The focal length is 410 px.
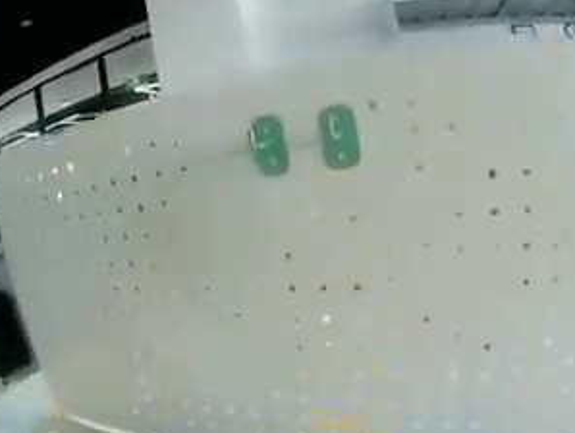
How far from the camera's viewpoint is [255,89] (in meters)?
0.29

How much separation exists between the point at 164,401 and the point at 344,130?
32.1 cm

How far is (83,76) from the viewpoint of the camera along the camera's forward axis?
3844 mm

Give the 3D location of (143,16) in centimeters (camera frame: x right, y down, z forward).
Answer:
(-124.0, -189.3, 330.8)

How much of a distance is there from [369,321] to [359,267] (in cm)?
4.3

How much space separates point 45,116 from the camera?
409.4 cm

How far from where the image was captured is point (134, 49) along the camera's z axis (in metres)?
3.62

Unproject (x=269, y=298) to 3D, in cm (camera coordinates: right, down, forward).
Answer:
(-1.4, 6.5, 32.1)

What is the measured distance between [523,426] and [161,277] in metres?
0.35

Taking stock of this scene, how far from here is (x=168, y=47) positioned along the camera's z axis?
2.71 m

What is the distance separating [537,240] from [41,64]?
4796mm

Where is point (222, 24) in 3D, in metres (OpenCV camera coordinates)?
(-0.390, -1.326, 2.567)

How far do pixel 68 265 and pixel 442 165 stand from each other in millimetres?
367

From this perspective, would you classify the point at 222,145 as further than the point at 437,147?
Yes

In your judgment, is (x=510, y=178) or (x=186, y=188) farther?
(x=186, y=188)

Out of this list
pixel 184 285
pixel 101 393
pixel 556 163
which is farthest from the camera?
pixel 101 393

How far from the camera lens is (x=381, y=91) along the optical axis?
0.868ft

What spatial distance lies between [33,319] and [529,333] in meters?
0.53

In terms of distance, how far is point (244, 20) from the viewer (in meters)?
2.55

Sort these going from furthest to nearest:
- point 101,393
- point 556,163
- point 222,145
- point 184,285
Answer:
point 101,393 > point 184,285 > point 222,145 > point 556,163

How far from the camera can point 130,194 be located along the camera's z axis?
340mm

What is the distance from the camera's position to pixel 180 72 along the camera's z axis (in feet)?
8.91
